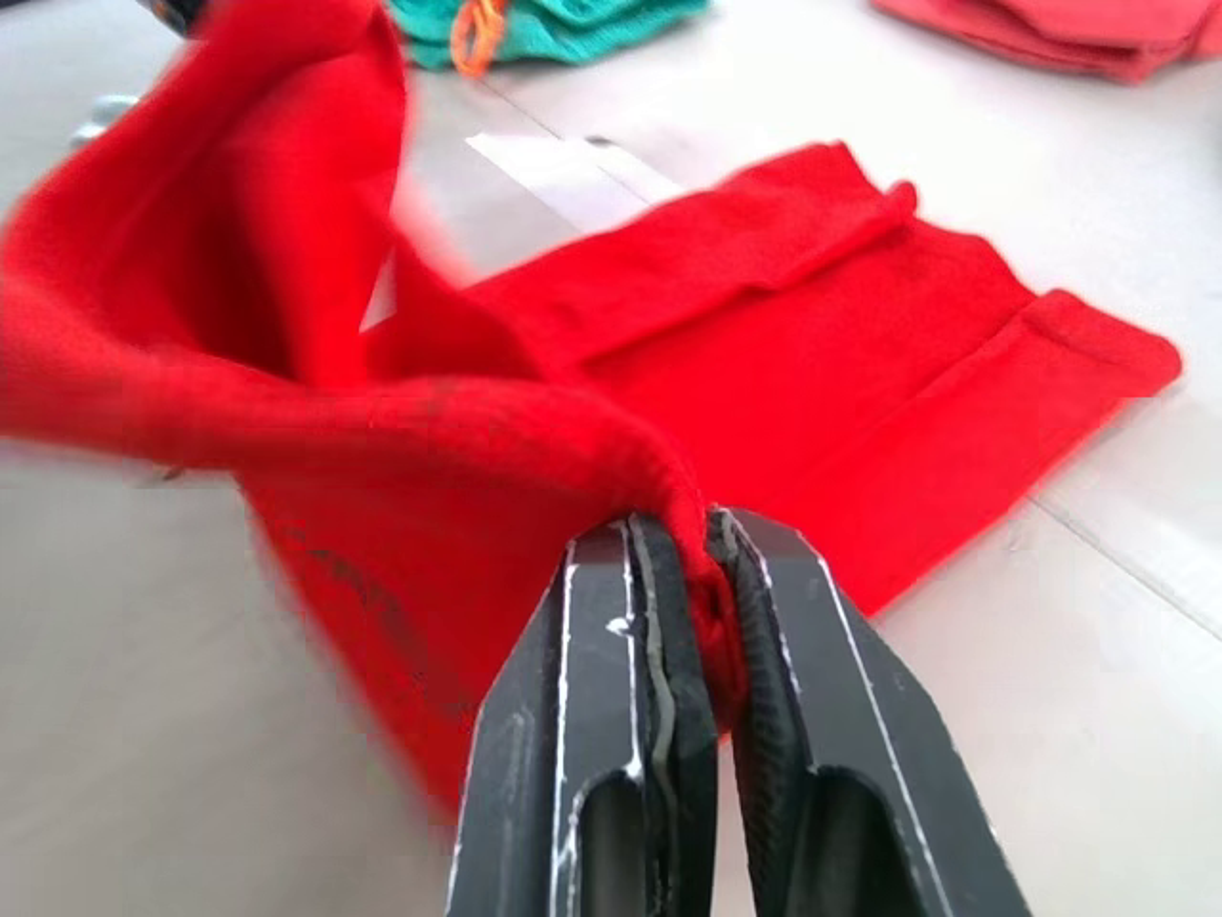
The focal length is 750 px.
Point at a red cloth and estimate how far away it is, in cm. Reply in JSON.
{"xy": [804, 354], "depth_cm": 26.1}
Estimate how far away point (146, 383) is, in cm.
8.3
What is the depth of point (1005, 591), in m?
0.20
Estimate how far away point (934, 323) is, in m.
0.26
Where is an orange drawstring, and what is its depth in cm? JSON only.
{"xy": [472, 56], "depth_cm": 41.8}
